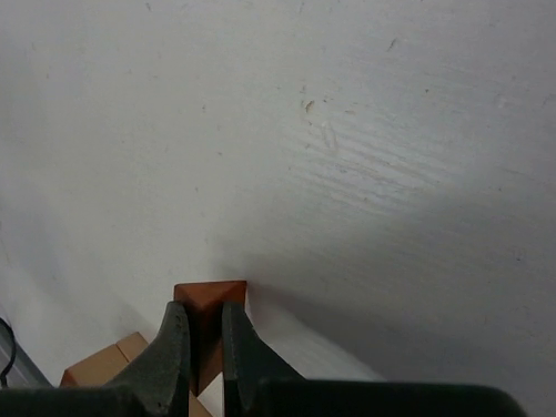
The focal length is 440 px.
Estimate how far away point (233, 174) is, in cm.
15.7
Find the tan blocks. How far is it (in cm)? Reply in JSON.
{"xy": [108, 363], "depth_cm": 22.6}
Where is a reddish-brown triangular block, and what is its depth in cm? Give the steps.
Pixel: (212, 295)
Endpoints: (209, 281), (215, 376)
Span in pixels = √((215 − 209)² + (376 − 281)²) = 95 px
Physical span ≈ 3.3 cm
Distance = focal length × physical span ÷ span in pixels = 440 × 3.3 ÷ 95 = 15.3 cm
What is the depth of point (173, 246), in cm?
19.7
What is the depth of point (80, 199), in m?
0.25
